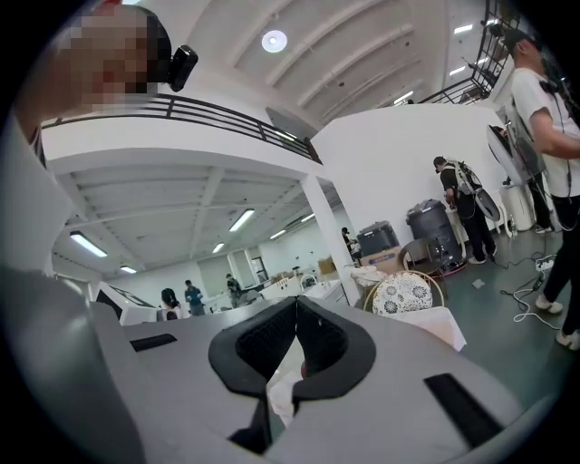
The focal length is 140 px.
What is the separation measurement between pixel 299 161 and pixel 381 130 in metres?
1.80

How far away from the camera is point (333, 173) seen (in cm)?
292.9

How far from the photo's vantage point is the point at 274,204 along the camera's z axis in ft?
11.81

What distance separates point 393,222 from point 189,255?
20.190ft

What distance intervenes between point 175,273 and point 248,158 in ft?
16.92

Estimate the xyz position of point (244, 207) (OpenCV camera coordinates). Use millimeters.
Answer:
(-1185, -561, 3055)

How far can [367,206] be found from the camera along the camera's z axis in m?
2.56

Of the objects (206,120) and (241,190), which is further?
(241,190)

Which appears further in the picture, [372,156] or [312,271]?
[312,271]

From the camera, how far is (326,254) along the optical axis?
5.29 meters

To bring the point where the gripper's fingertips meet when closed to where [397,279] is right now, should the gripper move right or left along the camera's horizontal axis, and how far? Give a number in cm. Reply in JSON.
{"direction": "right", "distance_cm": 73.8}

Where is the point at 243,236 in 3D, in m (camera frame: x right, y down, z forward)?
(-1.958, 0.219, 4.989)

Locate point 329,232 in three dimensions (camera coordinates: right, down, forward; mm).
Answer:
(566, 21, 2233)

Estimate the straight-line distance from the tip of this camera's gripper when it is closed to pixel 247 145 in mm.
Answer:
1912

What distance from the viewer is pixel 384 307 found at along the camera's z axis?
2.537 feet

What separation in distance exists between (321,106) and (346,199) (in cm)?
468.1

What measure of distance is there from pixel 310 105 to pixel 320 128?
3.282ft

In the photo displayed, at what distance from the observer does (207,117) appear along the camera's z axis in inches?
55.52

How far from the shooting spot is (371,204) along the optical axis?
2510mm

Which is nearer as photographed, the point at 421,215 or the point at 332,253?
the point at 421,215

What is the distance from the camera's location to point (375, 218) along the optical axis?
2486 millimetres

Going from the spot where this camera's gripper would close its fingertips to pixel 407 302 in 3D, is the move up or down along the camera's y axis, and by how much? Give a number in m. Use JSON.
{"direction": "down", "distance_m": 0.402}

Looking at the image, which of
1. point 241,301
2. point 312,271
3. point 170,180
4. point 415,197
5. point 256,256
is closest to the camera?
point 170,180

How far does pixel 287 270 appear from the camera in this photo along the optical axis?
524.7cm

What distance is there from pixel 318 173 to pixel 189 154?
2.23m

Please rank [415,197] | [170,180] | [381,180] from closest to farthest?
[170,180]
[415,197]
[381,180]

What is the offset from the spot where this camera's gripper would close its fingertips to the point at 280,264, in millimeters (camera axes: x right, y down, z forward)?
(-562, 1224, 5094)
